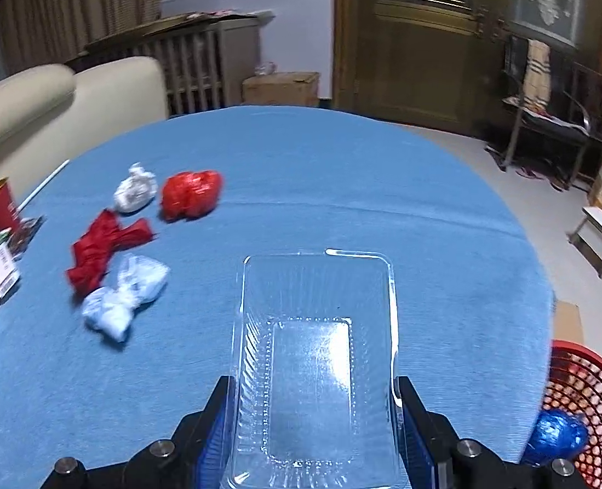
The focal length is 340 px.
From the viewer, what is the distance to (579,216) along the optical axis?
1.57 metres

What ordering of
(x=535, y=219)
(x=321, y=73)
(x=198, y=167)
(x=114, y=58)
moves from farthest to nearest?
(x=321, y=73), (x=114, y=58), (x=535, y=219), (x=198, y=167)

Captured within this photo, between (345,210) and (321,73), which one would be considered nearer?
(345,210)

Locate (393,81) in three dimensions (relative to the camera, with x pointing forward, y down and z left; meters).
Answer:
(2.333, -1.292, -0.693)

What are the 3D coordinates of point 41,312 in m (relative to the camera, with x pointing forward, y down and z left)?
(0.274, 0.059, 0.276)

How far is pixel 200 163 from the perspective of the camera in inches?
19.84

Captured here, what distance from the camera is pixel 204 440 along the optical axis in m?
0.07

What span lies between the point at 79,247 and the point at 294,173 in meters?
0.29

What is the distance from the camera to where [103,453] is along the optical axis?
0.17 metres

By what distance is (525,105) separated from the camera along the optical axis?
5.713ft

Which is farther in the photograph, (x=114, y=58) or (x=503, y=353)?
(x=114, y=58)

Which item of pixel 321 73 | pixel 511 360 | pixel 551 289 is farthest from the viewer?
pixel 321 73

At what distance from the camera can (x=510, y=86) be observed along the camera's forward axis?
6.060 ft

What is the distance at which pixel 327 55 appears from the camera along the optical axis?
2289 mm

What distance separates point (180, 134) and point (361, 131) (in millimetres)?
354

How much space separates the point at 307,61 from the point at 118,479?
273.3cm

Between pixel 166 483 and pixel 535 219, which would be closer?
pixel 166 483

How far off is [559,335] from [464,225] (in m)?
0.31

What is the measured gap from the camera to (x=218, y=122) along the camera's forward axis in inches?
26.22

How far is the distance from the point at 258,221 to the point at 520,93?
214.6 centimetres

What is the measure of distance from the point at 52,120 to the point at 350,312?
0.78 meters

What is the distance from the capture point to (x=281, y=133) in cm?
58.9

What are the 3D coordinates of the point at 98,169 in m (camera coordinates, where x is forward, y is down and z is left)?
(0.542, -0.155, 0.378)
